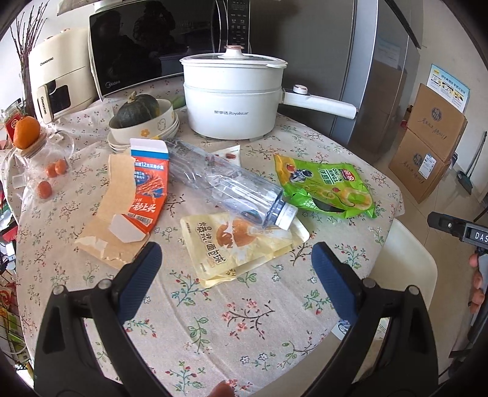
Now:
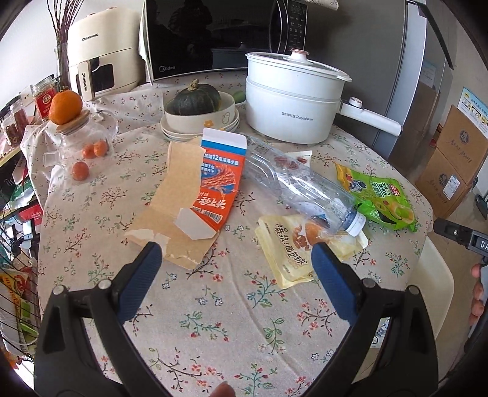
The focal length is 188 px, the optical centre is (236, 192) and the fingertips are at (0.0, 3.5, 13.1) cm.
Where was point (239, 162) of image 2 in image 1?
[164, 167]
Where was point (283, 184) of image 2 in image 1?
[211, 183]
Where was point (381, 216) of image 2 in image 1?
[321, 205]
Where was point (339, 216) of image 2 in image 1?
[268, 210]
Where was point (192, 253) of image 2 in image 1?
[124, 255]
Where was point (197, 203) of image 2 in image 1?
[131, 209]
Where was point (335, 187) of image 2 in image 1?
[263, 180]
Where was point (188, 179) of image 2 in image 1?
[125, 187]
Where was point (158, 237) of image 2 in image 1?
[99, 243]
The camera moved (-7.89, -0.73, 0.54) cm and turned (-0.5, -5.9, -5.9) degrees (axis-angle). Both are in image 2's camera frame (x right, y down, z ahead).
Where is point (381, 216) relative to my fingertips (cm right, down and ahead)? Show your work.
Match in image 1: (321, 205)
Lens distortion: too large to triangulate
Estimated depth ≈ 20.6 cm
Right of the camera ≈ 20.5 cm
Down from the camera ≈ 3.4 cm
From the fingertips = (right, down, depth) - fingertips = (20.5, 3.4, 20.6) - (0.0, 3.5, 13.1) = (20.5, -0.1, 7.5) cm
Would closing now pinch that exact spot? no
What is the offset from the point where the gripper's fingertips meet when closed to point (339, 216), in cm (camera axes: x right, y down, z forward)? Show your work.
Match in image 1: (268, 210)
Lens distortion: too large to triangulate
Estimated depth ≈ 20.6 cm
Right of the camera ≈ 12.8 cm
Down from the camera ≈ 3.0 cm
From the fingertips = (right, down, depth) - fingertips = (12.8, 3.0, 20.6) - (0.0, 3.5, 13.1) = (12.8, -0.5, 7.5) cm
Would closing now pinch that exact spot? no
